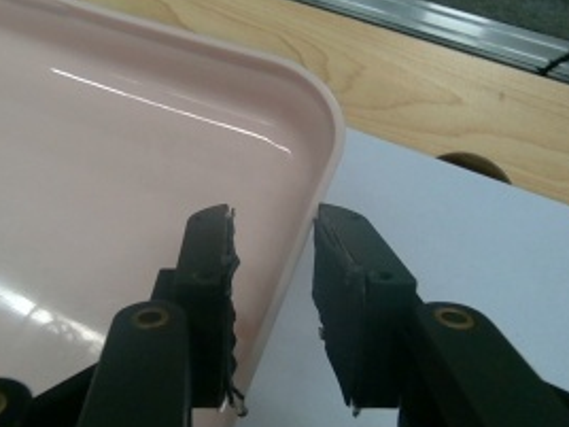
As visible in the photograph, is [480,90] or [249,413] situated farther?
[480,90]

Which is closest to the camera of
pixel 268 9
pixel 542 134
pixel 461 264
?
pixel 461 264

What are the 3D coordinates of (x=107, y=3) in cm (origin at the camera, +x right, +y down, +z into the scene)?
(-11.4, -13.5, 28.4)

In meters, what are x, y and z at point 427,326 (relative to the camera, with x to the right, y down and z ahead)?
(0.021, 0.016, 0.070)

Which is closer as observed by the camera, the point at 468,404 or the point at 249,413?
the point at 468,404

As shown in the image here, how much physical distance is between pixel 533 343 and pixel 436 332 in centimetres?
16.2

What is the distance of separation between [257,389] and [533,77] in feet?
0.74

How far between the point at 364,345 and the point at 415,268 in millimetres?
144

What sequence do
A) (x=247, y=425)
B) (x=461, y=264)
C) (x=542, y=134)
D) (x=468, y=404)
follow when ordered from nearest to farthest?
(x=468, y=404), (x=247, y=425), (x=461, y=264), (x=542, y=134)

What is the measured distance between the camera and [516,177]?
250 mm

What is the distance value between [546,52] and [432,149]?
3.118 feet

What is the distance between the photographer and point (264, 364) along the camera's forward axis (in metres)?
0.20

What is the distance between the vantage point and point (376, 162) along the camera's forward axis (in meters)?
0.23

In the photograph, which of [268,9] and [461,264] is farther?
[268,9]

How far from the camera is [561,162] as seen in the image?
253 mm

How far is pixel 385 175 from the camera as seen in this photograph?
22.8cm

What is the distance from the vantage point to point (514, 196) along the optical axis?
22.5 centimetres

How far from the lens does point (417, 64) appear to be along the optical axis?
0.894 feet

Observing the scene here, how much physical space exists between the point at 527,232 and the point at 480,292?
0.04 metres

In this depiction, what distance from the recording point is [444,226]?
0.721 feet

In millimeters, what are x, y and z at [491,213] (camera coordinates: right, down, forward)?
(94, 0, 222)

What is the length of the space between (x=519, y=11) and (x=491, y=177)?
38.85 inches

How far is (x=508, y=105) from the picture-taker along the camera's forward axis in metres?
0.26
